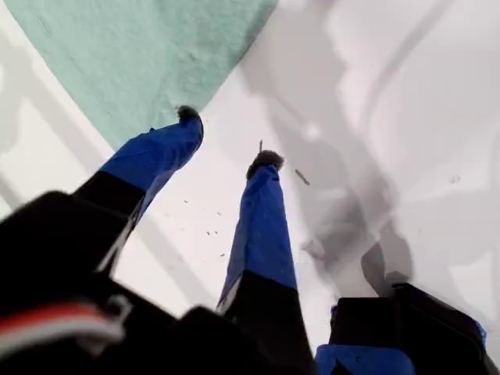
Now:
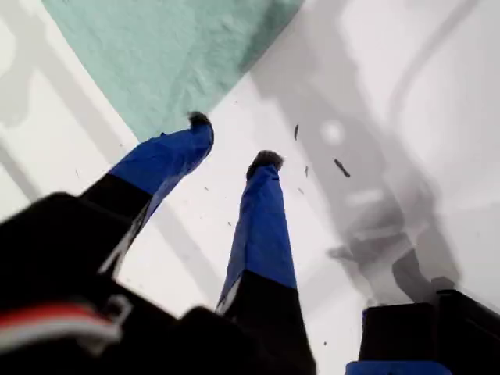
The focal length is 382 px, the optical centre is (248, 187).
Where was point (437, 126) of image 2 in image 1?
[385, 130]
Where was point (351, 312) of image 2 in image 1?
[328, 308]
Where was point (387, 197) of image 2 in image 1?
[349, 196]
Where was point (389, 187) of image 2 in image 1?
[350, 187]
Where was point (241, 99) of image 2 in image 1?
[214, 116]
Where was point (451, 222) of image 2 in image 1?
[406, 215]
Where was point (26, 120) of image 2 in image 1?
[15, 147]
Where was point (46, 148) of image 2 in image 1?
[35, 173]
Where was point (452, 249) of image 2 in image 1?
[410, 240]
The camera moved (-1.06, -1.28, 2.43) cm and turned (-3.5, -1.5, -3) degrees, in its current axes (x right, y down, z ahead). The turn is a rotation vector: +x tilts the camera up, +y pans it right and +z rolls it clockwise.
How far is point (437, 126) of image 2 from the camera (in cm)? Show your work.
Match in image 1: (385, 130)
Lens distortion: small
With the camera's turn undone = (385, 130) rotated by (3.5, 1.5, 3) degrees = (401, 113)
Parallax in x = 401 − 437 = -36 px
Pixels from centre = 401 − 248 = 153 px
Depth = (focal length × move right − pixels from centre × move ahead) / parallax = (382 × (-1.06) − 153 × 2.43) / (-36) = (-404.92 − 371.79) / (-36) = -776.71 / (-36) = 21.6 cm
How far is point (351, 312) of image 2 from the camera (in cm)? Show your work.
Match in image 1: (328, 308)
Lens distortion: small
With the camera's turn undone = (328, 308) rotated by (3.5, 1.5, 3) degrees = (331, 288)
Parallax in y = 288 − 312 = -24 px
Pixels from centre = 288 − 187 = 101 px
Depth = (focal length × move down − pixels from centre × move ahead) / parallax = (382 × (-1.28) − 101 × 2.43) / (-24) = (-488.96 − 245.43) / (-24) = -734.39 / (-24) = 30.6 cm
